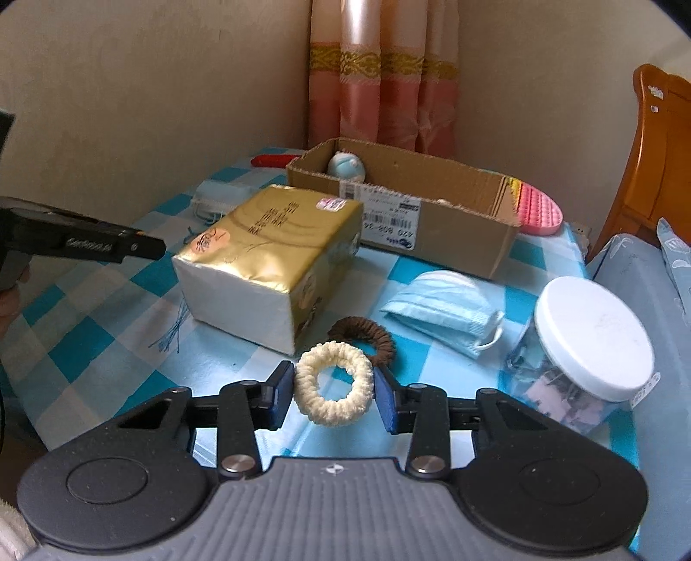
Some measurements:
Does point (483, 74) appear closer to the camera than point (377, 102) in this picture?
Answer:
nope
Give me the depth of point (354, 81).
Answer:
49 cm
What is the distance between the camera and point (307, 37)?
Answer:
53 cm
please estimate depth for point (272, 327)
Answer:
20 cm
depth of point (226, 410)
Answer:
8 cm
